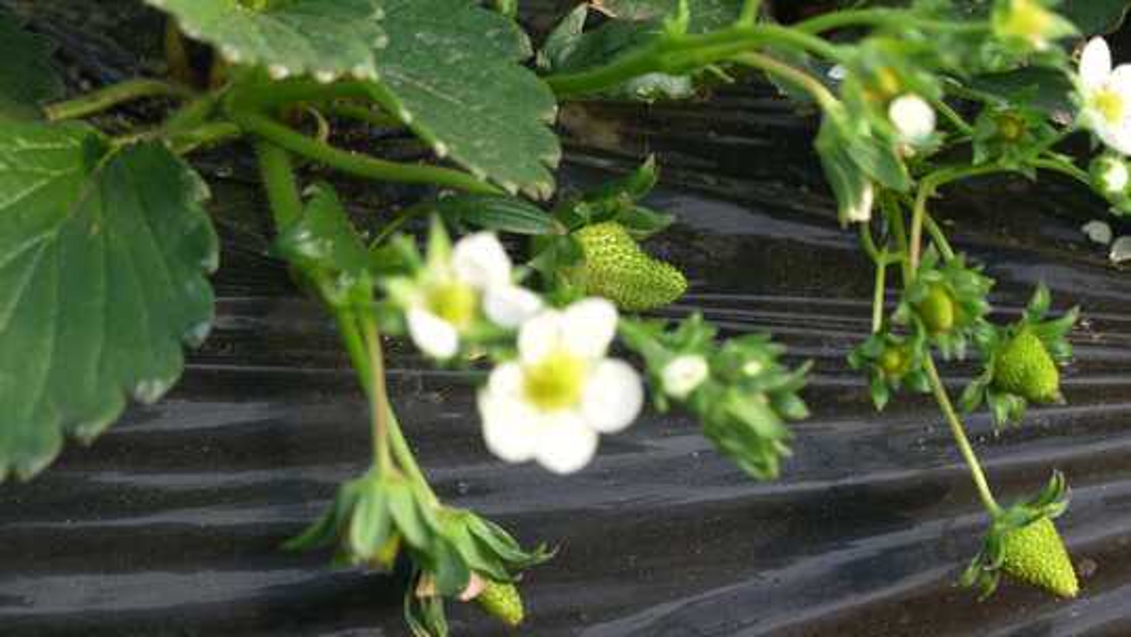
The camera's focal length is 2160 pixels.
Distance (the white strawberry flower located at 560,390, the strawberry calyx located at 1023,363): 12.5 cm
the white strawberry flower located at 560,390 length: 3.0 cm
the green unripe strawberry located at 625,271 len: 2.5 cm
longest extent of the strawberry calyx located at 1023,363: 2.7 cm
